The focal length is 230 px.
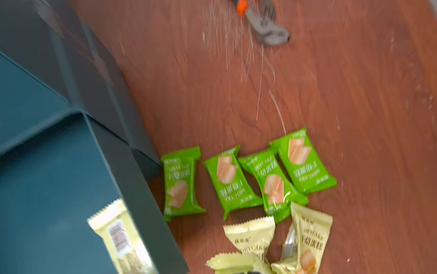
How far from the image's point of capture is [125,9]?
45.9 cm

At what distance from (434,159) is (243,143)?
23.2 cm

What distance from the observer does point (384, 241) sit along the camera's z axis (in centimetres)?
22.4

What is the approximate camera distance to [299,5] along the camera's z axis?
1.225 ft

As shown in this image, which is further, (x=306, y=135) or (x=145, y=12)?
(x=145, y=12)

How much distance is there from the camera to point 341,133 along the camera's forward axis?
280 millimetres

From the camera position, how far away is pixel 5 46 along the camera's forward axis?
0.15m

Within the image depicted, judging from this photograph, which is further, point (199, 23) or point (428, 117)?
point (199, 23)

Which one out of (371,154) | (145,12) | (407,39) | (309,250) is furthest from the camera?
(145,12)

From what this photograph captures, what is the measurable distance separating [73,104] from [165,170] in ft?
0.45

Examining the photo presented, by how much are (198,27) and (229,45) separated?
6.5 cm

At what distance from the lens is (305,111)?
30.3 centimetres

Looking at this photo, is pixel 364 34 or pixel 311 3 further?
pixel 311 3

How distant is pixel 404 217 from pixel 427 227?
0.079 ft

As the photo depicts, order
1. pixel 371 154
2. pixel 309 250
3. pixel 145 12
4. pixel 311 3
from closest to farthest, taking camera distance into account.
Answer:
1. pixel 309 250
2. pixel 371 154
3. pixel 311 3
4. pixel 145 12

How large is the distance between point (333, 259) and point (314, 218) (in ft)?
0.15

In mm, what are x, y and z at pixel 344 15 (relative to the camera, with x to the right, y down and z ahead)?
(195, -173, 349)

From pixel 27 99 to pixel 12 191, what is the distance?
0.446 ft

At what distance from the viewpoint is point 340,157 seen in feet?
0.88

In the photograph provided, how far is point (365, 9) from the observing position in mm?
346

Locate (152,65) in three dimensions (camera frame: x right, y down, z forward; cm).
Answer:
(-9.9, -10.1, 39.2)

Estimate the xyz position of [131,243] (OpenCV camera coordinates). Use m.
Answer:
(-0.069, 0.080, 0.193)

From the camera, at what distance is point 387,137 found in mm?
264
